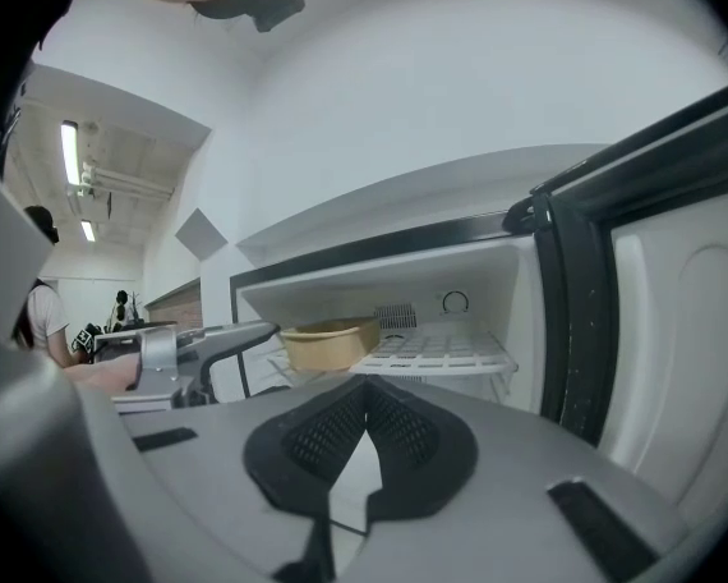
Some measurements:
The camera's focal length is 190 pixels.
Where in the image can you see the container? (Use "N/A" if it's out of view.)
(330,344)
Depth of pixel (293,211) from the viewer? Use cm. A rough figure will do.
59 cm
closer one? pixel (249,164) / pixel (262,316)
Pixel (262,316)
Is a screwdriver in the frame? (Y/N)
N
